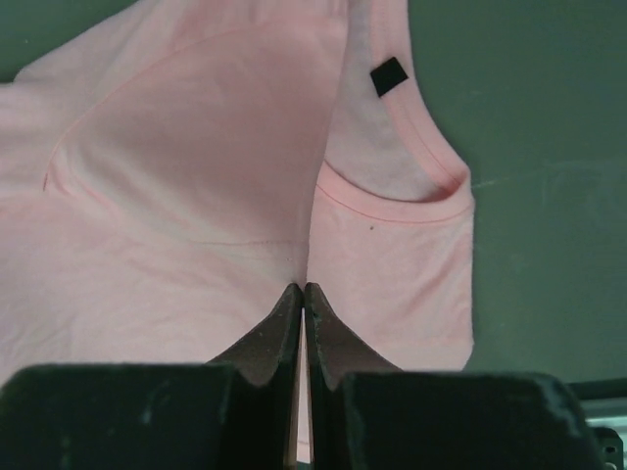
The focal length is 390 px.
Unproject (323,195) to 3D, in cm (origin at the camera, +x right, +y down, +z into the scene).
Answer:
(0.7, -3.0, 27.3)

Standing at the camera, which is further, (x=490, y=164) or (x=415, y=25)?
(x=490, y=164)

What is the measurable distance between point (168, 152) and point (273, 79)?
9.2 cm

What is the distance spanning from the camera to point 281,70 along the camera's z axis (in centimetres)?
24.3

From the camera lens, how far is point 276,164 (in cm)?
26.9

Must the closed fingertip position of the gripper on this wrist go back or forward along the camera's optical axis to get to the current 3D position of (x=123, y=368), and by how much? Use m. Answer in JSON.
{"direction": "back", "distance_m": 0.115}

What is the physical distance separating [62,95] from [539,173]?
0.333 metres

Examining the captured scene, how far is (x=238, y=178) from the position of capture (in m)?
0.276

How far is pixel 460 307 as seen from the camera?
0.294 metres

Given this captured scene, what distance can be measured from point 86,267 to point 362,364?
326 millimetres

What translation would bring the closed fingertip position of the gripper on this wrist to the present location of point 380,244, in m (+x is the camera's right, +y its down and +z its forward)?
(0.053, -0.016, 0.133)

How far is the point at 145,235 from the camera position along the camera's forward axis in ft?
1.003

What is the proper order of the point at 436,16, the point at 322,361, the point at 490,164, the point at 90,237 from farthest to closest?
the point at 90,237 → the point at 490,164 → the point at 436,16 → the point at 322,361

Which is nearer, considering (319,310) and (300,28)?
(319,310)

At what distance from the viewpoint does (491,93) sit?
0.233m

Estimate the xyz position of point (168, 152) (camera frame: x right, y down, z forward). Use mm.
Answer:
(-104, -62, 274)

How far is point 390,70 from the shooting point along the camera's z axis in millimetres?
233

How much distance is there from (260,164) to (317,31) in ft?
0.304

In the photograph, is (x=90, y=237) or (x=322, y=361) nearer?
(x=322, y=361)

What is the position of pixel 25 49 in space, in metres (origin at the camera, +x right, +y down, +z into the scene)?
(-0.197, -0.130, 0.260)

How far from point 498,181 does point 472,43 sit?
0.287ft

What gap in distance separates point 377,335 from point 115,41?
0.936 feet

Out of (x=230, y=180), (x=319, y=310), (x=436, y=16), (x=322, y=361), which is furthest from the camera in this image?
(x=230, y=180)

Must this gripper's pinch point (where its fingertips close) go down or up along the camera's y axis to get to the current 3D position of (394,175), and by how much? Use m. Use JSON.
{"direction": "up", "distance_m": 0.063}

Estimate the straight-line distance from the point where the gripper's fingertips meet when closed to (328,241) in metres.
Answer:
0.140

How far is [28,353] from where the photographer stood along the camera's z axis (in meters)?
0.382

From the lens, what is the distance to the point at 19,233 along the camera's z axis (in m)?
0.323
